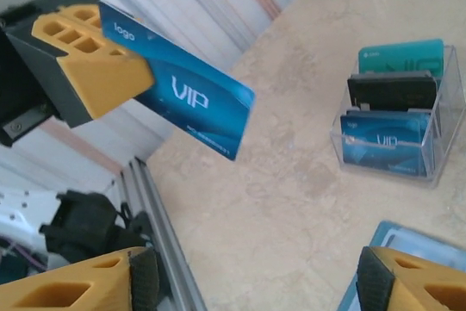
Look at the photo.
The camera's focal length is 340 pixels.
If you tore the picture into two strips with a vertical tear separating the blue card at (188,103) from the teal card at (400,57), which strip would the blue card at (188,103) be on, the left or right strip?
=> left
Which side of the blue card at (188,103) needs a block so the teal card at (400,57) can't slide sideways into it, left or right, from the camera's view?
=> right
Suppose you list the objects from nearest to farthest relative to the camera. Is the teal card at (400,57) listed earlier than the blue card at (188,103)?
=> no
